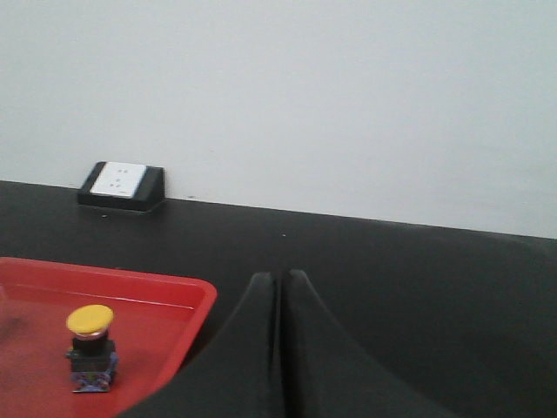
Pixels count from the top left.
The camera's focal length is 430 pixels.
Does the yellow-capped push-button switch at (91,318) fit in 9.2 cm of space side to side?
=> Yes
how far apart the yellow-capped push-button switch at (91,318) and the shallow red rectangular plastic tray at (161,311)
[cm]
=> 15.0
Depth estimate for the yellow-capped push-button switch at (91,318), please. [cm]
=> 39.5
What's the z-distance of the shallow red rectangular plastic tray at (161,311) from the camera? [cm]
=> 54.0
